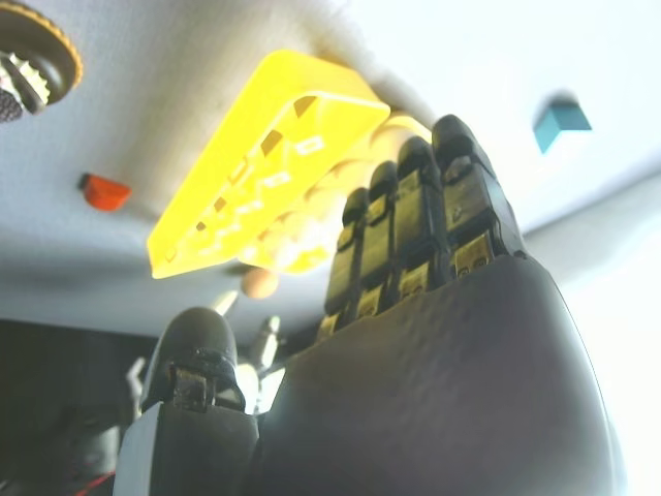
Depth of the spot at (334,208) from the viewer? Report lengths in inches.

12

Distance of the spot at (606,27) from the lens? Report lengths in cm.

20

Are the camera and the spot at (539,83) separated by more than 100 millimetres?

Yep

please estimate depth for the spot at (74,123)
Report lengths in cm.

24

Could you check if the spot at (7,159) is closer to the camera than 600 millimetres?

Yep

